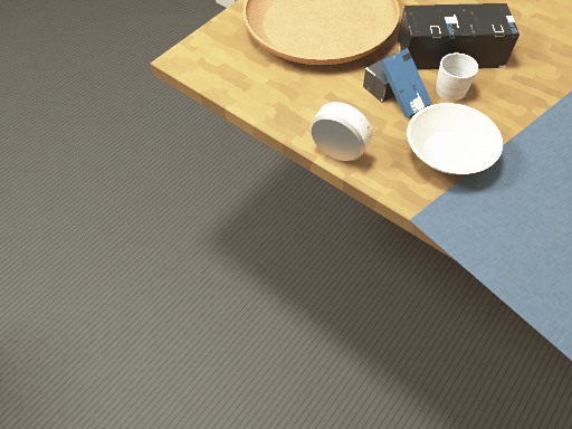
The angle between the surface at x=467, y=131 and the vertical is 43°.
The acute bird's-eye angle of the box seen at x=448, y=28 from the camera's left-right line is 0°.
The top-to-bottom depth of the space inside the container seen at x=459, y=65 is 4.5 centimeters.
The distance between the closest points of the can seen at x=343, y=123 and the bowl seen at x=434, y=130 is 5.1 centimeters.
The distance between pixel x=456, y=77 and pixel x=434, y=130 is 8.8 centimeters.
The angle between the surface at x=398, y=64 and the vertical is 50°.
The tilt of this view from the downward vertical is 33°.
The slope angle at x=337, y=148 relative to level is 90°.
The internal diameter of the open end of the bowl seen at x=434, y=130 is 12.3 centimeters.
